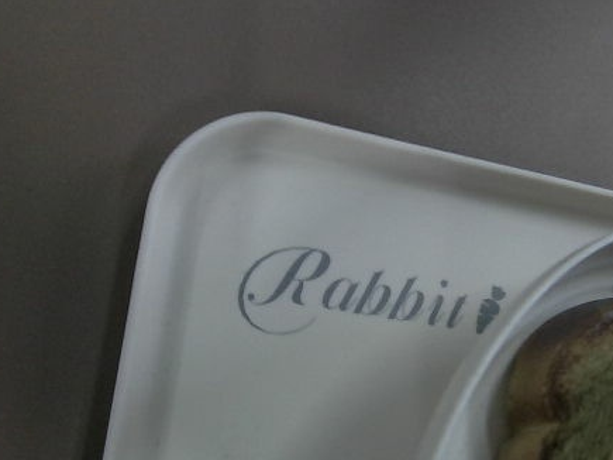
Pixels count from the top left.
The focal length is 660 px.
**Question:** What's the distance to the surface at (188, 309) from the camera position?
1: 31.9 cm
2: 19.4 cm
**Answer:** 2

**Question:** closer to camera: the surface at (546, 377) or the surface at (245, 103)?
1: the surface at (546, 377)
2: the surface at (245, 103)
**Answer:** 1

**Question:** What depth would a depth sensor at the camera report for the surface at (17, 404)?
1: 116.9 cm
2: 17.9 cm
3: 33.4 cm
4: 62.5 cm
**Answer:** 2

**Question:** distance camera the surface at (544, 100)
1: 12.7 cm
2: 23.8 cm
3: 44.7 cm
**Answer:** 2

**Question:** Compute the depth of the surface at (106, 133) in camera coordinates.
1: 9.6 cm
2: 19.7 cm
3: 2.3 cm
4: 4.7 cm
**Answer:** 2

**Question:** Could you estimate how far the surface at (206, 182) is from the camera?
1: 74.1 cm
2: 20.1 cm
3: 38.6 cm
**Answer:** 2

